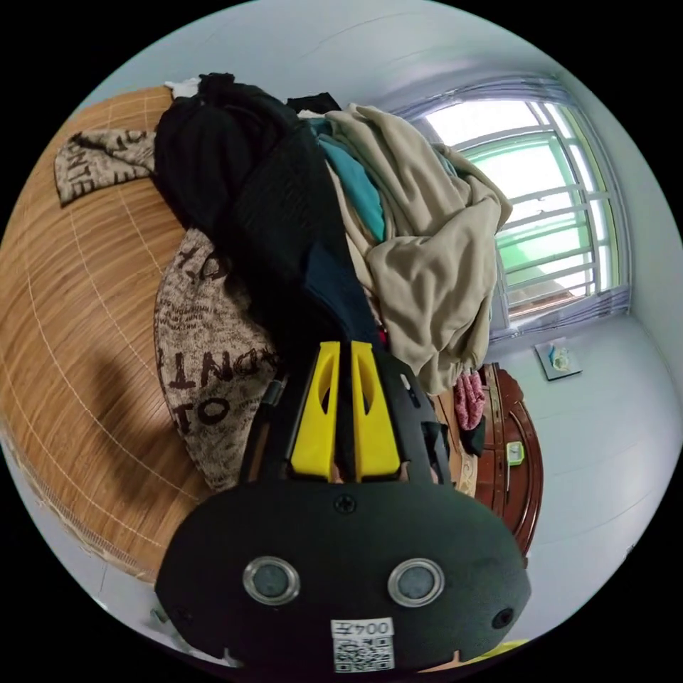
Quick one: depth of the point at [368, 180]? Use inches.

12.3 inches.

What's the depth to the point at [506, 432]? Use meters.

1.518 meters.

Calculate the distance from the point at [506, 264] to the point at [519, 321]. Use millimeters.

872 millimeters.

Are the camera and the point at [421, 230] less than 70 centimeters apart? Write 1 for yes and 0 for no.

1

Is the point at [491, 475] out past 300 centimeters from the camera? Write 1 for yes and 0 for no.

0

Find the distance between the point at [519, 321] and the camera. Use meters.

2.318 meters.

